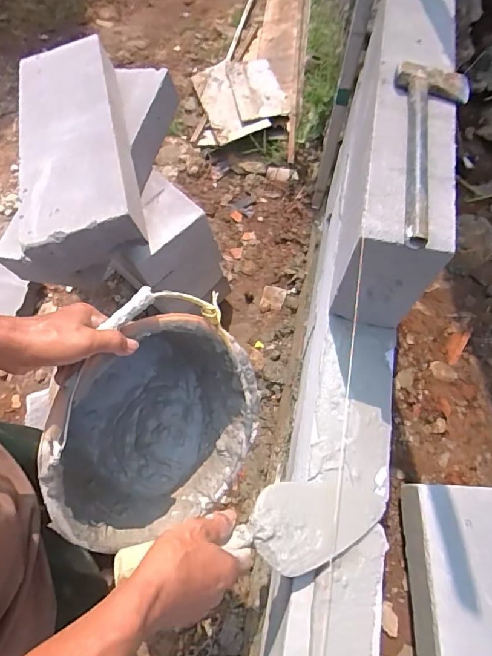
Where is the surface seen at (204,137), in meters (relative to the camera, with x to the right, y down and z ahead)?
(-0.160, -0.746, 1.602)

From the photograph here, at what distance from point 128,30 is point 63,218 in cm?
205.1

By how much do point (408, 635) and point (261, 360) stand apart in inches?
26.45

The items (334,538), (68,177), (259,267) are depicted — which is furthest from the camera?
(259,267)

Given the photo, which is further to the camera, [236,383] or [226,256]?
[226,256]

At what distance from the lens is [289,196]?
1.461 meters

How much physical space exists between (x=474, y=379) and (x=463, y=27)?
936mm

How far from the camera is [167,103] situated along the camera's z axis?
1001 mm

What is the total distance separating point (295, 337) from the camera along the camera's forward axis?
1.223 m

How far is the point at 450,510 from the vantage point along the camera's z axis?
0.775 meters

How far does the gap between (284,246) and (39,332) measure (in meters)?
1.094

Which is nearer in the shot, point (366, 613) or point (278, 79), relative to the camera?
point (366, 613)

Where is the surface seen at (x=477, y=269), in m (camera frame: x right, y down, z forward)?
(0.615, -0.156, 1.108)

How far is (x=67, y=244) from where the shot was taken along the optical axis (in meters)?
0.732

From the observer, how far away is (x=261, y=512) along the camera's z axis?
0.483m

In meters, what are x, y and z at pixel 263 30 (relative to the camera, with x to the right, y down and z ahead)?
(0.088, -1.487, 2.020)

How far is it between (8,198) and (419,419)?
1.599 metres

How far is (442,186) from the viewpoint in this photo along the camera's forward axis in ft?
1.535

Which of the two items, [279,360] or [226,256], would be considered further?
[226,256]

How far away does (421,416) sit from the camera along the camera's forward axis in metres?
0.960

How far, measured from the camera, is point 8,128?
1.869 metres

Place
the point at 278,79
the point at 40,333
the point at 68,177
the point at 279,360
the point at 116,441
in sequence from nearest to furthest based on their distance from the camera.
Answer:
1. the point at 40,333
2. the point at 116,441
3. the point at 68,177
4. the point at 279,360
5. the point at 278,79

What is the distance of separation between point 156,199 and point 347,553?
31.78 inches
